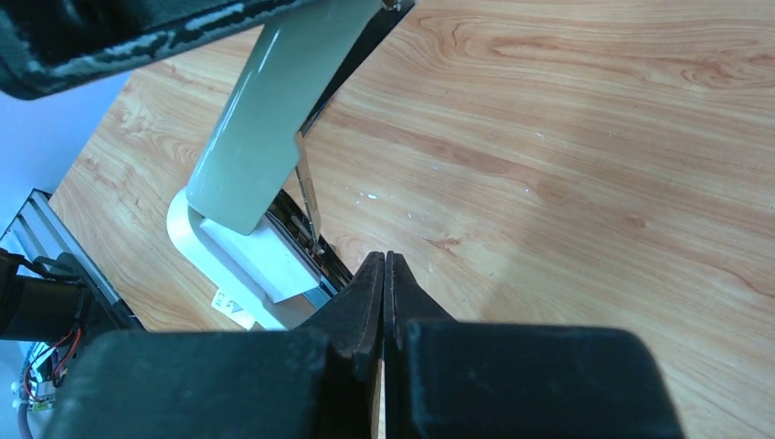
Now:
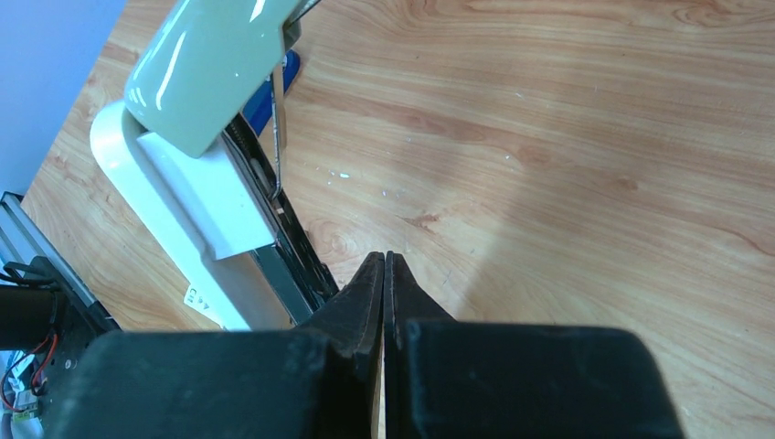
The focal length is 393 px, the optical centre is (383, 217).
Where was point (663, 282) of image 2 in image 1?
[665, 312]
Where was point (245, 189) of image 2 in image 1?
moved
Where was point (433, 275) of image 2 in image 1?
[453, 294]
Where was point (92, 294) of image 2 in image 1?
[116, 293]
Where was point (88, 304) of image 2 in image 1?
[112, 301]
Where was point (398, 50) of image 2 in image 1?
[429, 85]
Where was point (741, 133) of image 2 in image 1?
[739, 183]
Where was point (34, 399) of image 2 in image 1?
[53, 390]
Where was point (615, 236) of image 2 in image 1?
[623, 268]
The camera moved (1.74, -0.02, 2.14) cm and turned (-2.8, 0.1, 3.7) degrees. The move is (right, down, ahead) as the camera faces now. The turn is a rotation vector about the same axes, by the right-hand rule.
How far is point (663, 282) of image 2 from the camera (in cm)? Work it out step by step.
Same point in image 1: (665, 312)
Lens distortion: small
Without the rotation = (665, 312) rotated by (2.8, -0.1, -3.7) degrees = (666, 274)
Shift in y = 274 - 282 = -8 px, too small to triangulate
Estimated depth ≈ 17.9 cm
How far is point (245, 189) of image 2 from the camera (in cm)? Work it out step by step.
Same point in image 1: it moved, so can't triangulate
Estimated depth ≈ 9.6 cm
